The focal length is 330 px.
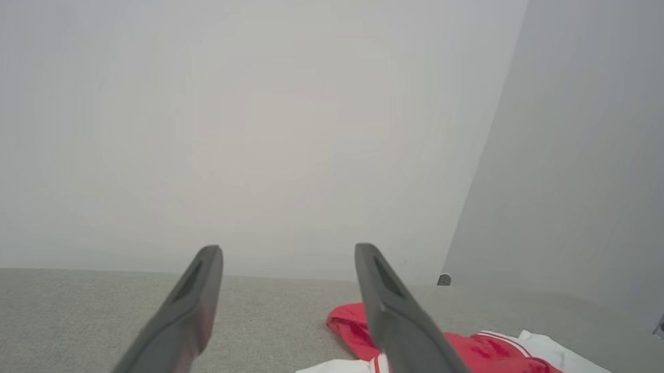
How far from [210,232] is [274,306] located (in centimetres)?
27.8

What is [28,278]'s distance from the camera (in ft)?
1.18

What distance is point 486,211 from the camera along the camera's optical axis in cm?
72.8

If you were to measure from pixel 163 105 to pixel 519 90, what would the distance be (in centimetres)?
62.5

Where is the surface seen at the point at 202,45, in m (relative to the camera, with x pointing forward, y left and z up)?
(0.488, 0.195, 0.216)

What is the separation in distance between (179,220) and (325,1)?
43.6 centimetres

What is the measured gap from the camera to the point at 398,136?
2.105 ft

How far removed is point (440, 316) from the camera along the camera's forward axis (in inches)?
15.57

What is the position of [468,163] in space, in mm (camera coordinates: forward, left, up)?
(711, -276, 46)

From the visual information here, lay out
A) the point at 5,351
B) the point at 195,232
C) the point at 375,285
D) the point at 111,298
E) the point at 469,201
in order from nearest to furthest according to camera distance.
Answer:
the point at 375,285 < the point at 5,351 < the point at 111,298 < the point at 195,232 < the point at 469,201

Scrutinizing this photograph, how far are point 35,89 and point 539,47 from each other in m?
0.83

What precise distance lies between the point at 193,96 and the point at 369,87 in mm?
295

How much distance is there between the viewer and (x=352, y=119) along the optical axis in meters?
0.60

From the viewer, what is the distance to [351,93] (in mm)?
588

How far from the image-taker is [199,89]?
506 millimetres

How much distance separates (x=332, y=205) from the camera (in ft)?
2.12

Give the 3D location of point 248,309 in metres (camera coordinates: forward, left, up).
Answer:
(0.353, 0.091, -0.136)

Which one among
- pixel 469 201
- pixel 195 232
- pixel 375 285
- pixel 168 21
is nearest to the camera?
pixel 375 285

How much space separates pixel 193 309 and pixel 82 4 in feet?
1.80

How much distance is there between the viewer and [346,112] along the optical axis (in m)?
0.60

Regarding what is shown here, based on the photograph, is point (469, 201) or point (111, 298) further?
point (469, 201)

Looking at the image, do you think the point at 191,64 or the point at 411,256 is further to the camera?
the point at 411,256

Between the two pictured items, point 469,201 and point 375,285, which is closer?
point 375,285
